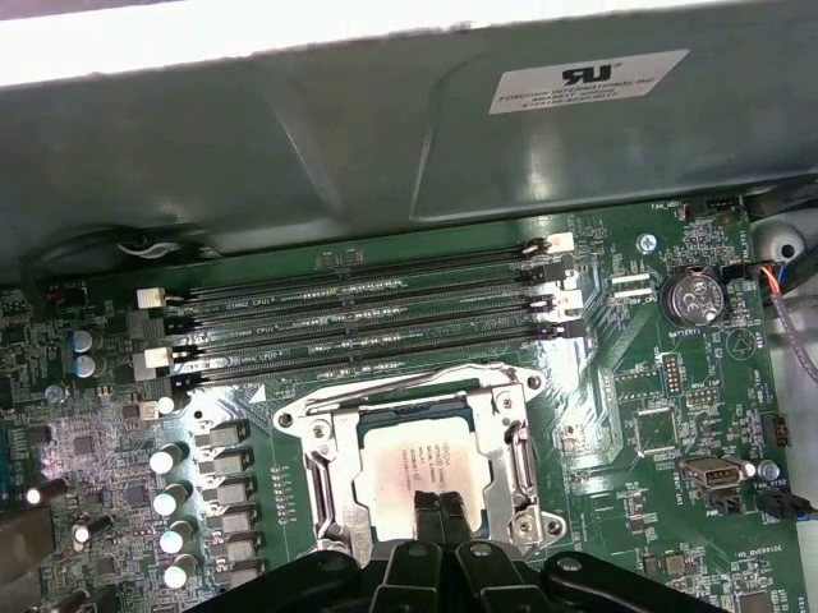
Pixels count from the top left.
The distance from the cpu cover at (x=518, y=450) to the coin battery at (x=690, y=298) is three inches.
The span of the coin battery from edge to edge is one inch.
